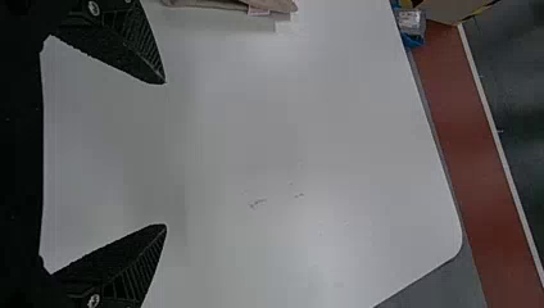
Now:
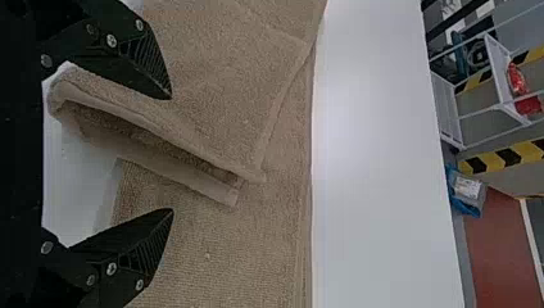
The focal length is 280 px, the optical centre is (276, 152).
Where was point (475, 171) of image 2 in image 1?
[414, 4]
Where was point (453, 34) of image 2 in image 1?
out of view
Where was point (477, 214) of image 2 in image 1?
[421, 43]
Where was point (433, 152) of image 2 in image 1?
out of view
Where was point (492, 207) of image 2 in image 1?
[435, 40]
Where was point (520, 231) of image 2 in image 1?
[460, 54]
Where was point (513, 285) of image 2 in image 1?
[458, 97]
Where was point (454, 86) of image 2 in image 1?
out of view
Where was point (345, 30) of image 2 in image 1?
out of view
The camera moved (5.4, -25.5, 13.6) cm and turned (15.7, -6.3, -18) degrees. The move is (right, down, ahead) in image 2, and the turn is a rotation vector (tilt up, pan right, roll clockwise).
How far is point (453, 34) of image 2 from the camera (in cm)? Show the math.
Same point in image 1: out of view, so can't triangulate
Depth ≈ 235.3 cm
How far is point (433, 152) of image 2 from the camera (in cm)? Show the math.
Same point in image 1: out of view, so can't triangulate
Depth ≈ 41.8 cm
